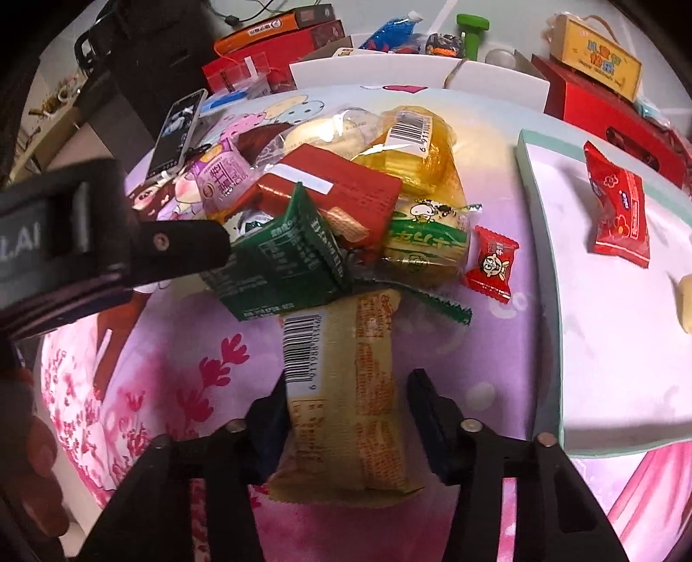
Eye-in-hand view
* **which farther the spot at pixel x=384, y=120 vs the spot at pixel x=325, y=208:** The spot at pixel x=384, y=120.
* **which farther the spot at pixel x=373, y=484 vs the spot at pixel x=281, y=288:** The spot at pixel x=281, y=288.
* **which farther the spot at pixel x=435, y=421 vs the spot at pixel x=534, y=203:** The spot at pixel x=534, y=203.
* **point-to-point distance the spot at pixel x=534, y=203–the spot at pixel x=384, y=120:** 107 mm.
